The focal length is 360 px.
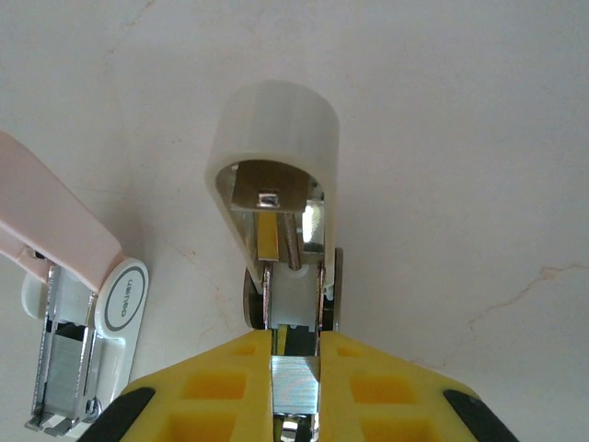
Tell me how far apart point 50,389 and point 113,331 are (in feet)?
0.097

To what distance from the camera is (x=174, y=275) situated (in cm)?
12.8

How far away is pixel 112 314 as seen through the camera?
10.9 centimetres

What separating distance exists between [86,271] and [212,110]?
67mm

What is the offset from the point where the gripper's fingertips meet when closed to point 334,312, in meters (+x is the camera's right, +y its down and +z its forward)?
(0.011, -0.008, 0.009)

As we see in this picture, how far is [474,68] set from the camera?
0.386ft

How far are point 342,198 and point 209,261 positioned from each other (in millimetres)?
51

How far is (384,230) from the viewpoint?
12.0 centimetres

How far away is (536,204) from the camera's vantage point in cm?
11.5

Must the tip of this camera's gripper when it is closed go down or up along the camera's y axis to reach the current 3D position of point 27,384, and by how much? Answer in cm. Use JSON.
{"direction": "down", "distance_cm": 2.7}

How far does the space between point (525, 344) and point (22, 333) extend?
6.96 inches

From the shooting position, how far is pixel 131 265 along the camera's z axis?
0.373 feet

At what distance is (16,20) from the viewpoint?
136mm

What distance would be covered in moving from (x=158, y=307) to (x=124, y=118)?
6.9 cm

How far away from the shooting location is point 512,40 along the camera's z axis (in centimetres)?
11.6

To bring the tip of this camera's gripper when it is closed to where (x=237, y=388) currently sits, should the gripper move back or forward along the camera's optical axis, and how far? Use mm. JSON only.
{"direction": "back", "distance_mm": 24}

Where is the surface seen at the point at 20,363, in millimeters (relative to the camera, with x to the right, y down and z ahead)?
(-102, 53, 134)

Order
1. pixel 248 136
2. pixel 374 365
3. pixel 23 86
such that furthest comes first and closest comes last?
pixel 23 86 > pixel 374 365 > pixel 248 136

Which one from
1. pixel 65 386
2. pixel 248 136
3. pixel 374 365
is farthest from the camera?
pixel 65 386

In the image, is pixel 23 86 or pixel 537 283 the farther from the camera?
pixel 23 86

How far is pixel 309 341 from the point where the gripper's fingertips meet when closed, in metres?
0.005

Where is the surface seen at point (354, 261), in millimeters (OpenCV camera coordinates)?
(21, 14, 121)

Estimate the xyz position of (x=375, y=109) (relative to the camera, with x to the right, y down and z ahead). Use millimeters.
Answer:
(28, -38, 121)

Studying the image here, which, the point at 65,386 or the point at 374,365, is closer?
the point at 374,365

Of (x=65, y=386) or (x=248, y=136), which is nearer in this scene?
(x=248, y=136)

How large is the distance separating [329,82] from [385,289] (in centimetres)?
7.2

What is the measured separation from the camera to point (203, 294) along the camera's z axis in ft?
0.415
